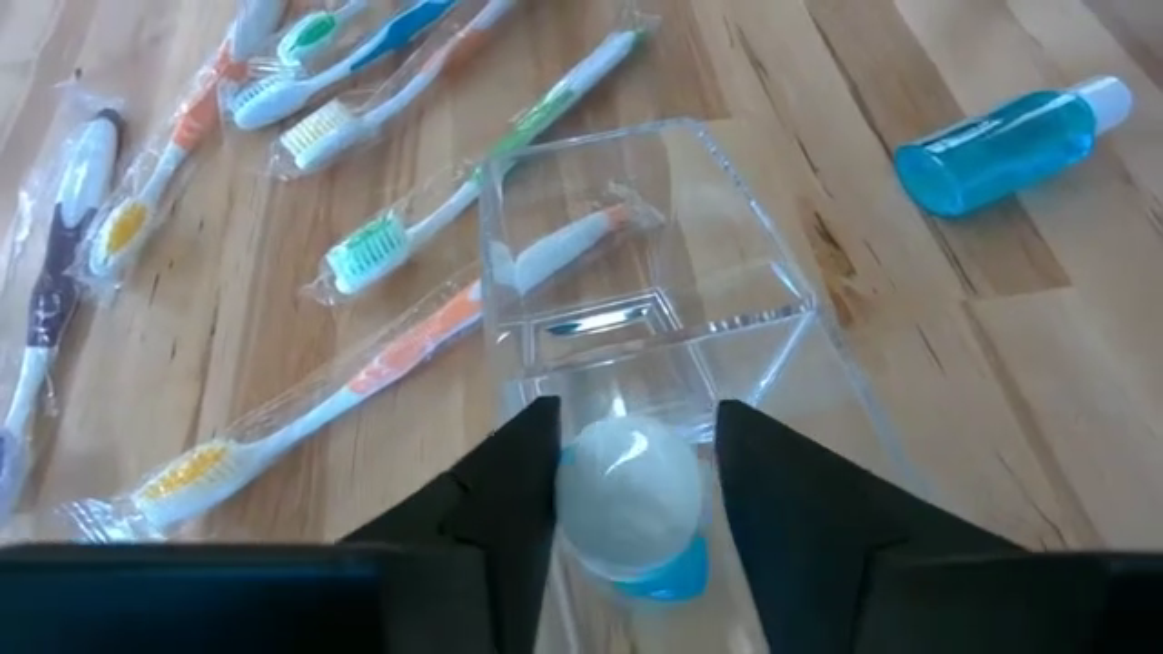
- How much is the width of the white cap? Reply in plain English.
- Width-wise, the white cap comes in at 2.1 cm.
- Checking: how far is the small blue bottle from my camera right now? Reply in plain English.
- Seen from the camera, the small blue bottle lies at a depth of 8.4 cm.
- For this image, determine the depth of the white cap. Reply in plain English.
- The z-distance from the camera to the white cap is 8.6 cm.
